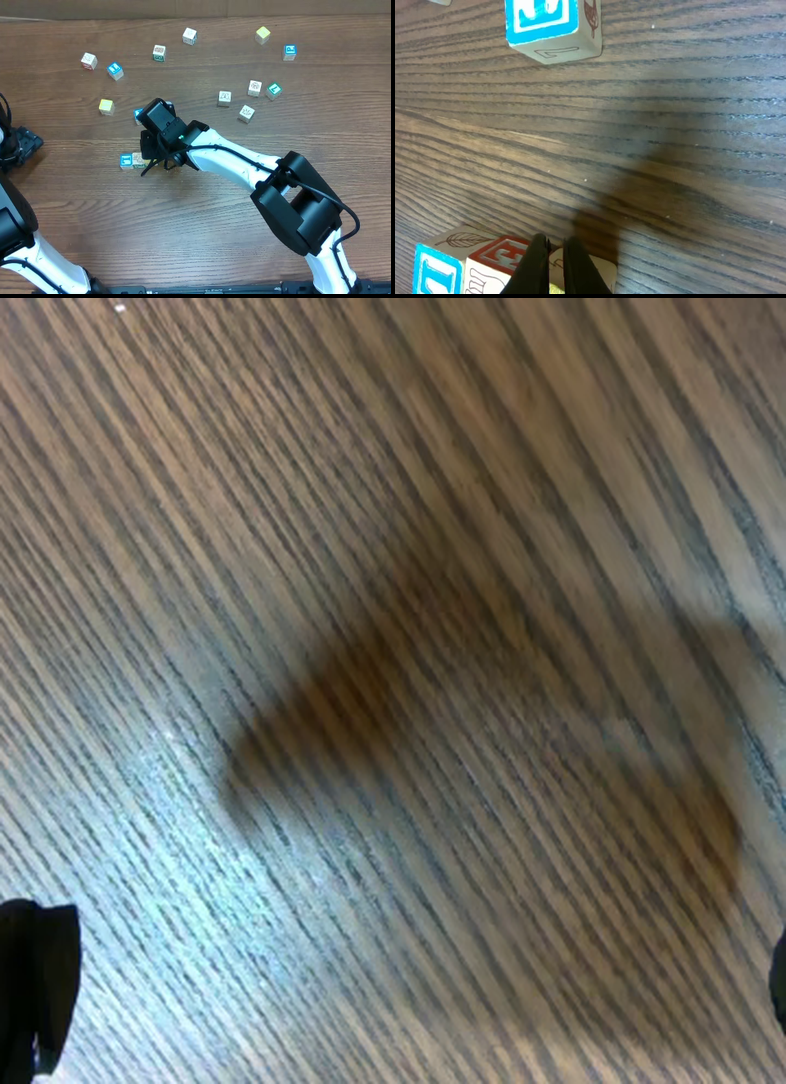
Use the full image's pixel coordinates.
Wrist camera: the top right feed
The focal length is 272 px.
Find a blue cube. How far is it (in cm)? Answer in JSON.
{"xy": [548, 24], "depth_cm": 9.5}
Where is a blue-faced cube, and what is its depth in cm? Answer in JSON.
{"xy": [435, 277], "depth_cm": 12.2}
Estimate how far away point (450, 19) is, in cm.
15.3
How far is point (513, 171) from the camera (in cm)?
13.9
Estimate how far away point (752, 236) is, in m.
0.098
